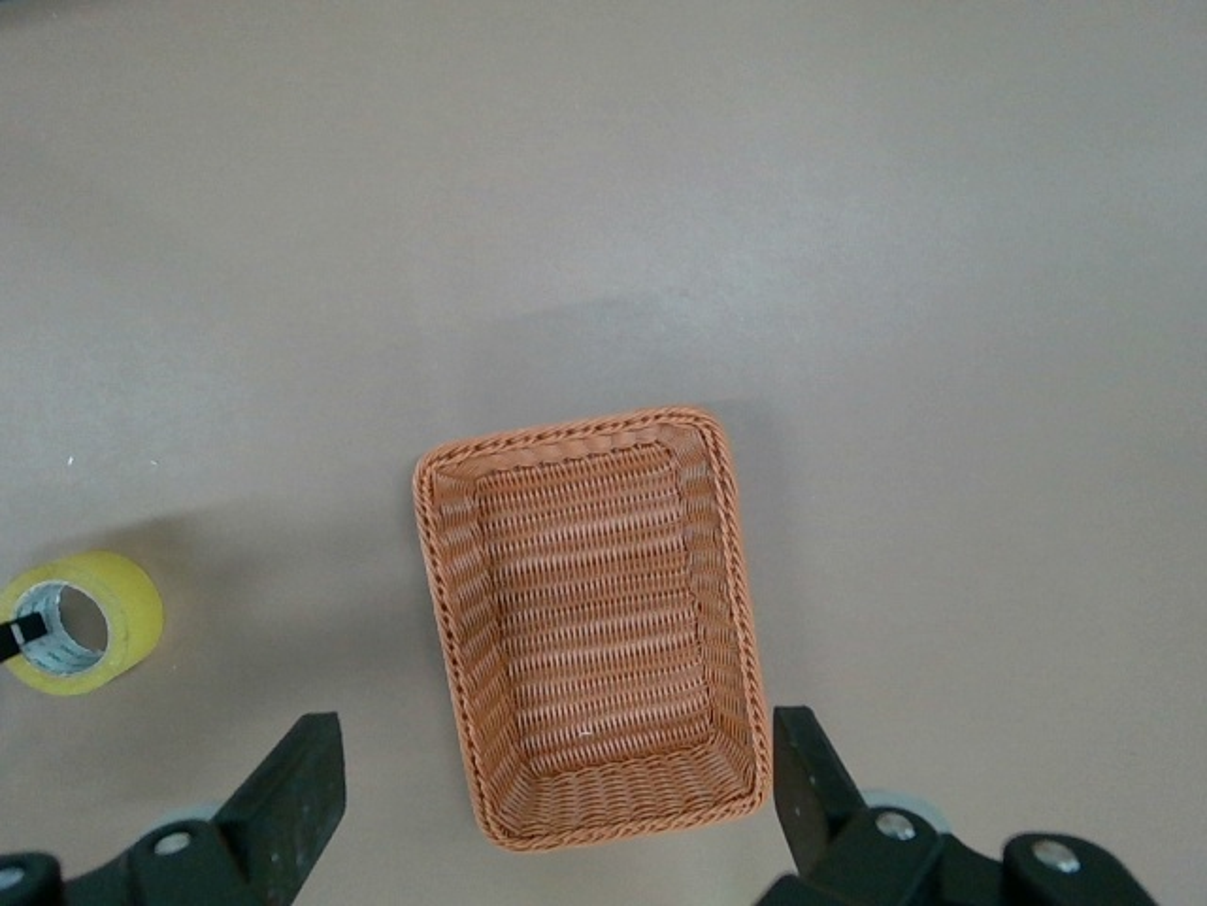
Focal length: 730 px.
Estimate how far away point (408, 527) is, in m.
0.62
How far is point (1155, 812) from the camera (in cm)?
64.7
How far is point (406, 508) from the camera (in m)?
0.62
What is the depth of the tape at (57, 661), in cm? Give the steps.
Real size ≈ 10.5 cm
Opposite edges: (60, 562), (101, 685)
Apparent size = sqrt((101 - 60)^2 + (685 - 562)^2) = 130 px
Depth = focal length * real size / apparent size = 730 * 10.5 / 130 = 59.0 cm
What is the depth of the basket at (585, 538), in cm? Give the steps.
Real size ≈ 32.8 cm
Opposite edges: (563, 425), (633, 834)
Apparent size = sqrt((633 - 563)^2 + (834 - 425)^2) = 415 px
Depth = focal length * real size / apparent size = 730 * 32.8 / 415 = 57.7 cm
